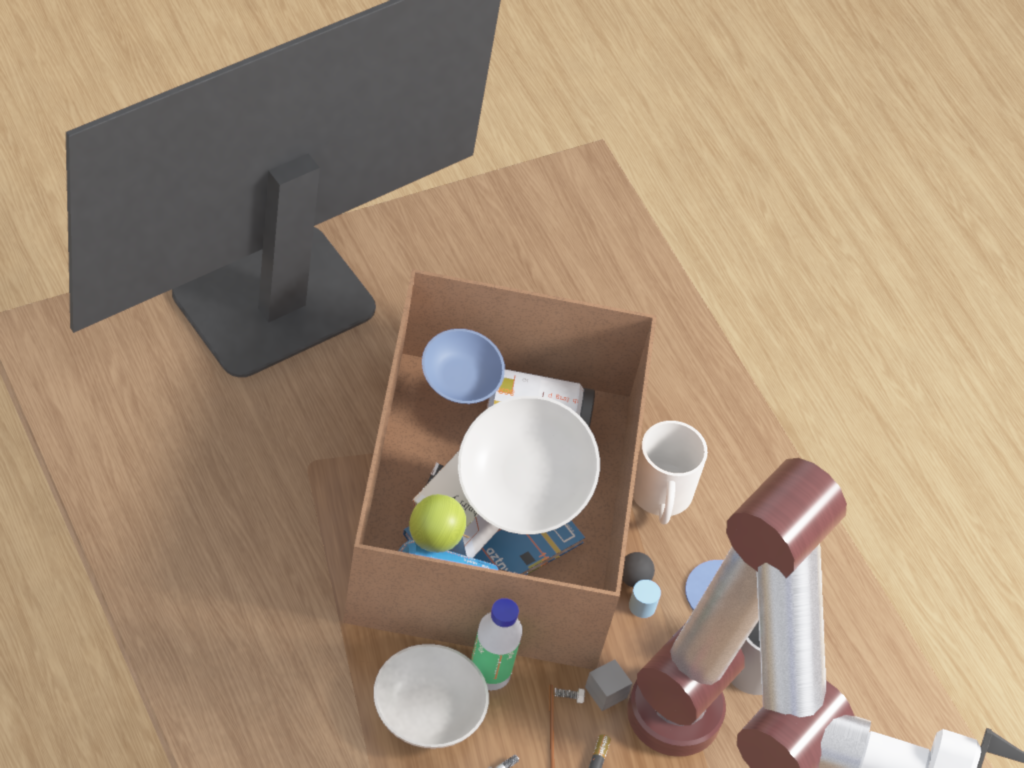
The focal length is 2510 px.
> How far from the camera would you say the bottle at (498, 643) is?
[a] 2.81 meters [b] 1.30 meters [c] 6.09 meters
[a] 2.81 meters
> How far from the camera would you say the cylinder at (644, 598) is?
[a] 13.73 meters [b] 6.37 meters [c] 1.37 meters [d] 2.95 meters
[d] 2.95 meters
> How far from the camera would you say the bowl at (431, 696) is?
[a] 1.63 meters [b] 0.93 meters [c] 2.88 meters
[c] 2.88 meters
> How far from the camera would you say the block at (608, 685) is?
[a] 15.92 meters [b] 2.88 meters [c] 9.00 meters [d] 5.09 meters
[b] 2.88 meters
